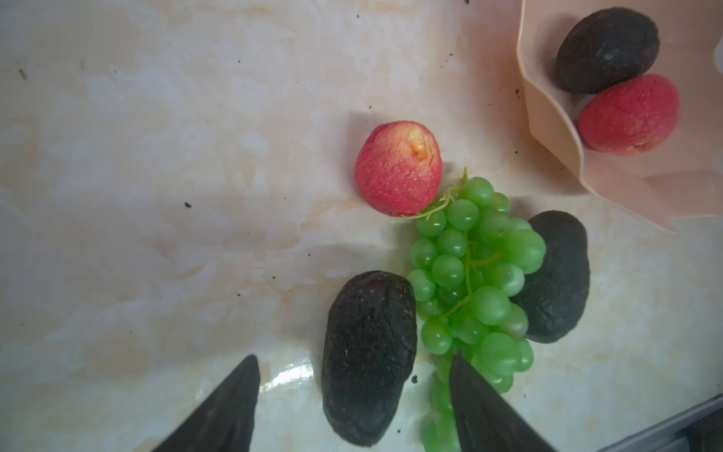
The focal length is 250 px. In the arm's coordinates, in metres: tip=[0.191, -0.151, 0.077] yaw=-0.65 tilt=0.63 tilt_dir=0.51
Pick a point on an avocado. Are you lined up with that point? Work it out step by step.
Avocado: at (370, 342)
Spot straight below the gripper: (329, 337)
Offset right in the picture ≈ 0.019 m
Offset up in the picture ≈ 0.000 m
Picture right, in the arm's axes = (cos(yaw), sin(yaw)) = (cos(-0.65), sin(-0.65)) = (0.796, -0.605)
Picture up, in the arm's axes = (-sin(yaw), cos(yaw)) = (0.605, 0.796)
Move = offset right · picture right + offset up · picture up = 0.019 · (0.796, -0.605) + 0.000 · (0.605, 0.796) = (0.015, -0.011) m
Target = tip + move = (0.191, -0.151) + (0.015, -0.011) = (0.206, -0.162) m
Distance to move = √(0.015² + (-0.011)²) = 0.019 m
Lined up (within 0.02 m)? 0.019 < 0.02, so yes
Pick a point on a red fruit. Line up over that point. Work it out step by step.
Red fruit: at (629, 119)
Spot straight below the gripper: (329, 337)
Offset right in the picture ≈ 0.232 m
Offset up in the picture ≈ 0.138 m
Picture right, in the arm's axes = (cos(yaw), sin(yaw)) = (cos(-0.65), sin(-0.65)) = (0.796, -0.605)
Picture up, in the arm's axes = (-sin(yaw), cos(yaw)) = (0.605, 0.796)
Move = offset right · picture right + offset up · picture up = 0.232 · (0.796, -0.605) + 0.138 · (0.605, 0.796) = (0.268, -0.031) m
Target = tip + move = (0.191, -0.151) + (0.268, -0.031) = (0.459, -0.182) m
Distance to move = √(0.268² + (-0.031)²) = 0.270 m
Already lined up (within 0.02 m)? 0.270 ≥ 0.02, so no
